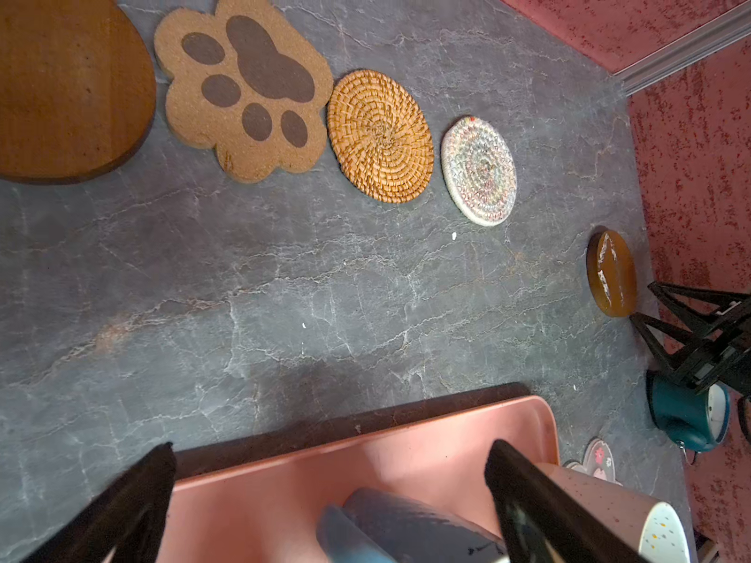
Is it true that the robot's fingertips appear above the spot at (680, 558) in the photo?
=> yes
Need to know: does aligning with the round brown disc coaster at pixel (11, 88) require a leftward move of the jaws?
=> yes
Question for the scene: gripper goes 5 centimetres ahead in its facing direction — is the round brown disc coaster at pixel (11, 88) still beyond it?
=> yes
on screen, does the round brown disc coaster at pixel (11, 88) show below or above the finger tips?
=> above
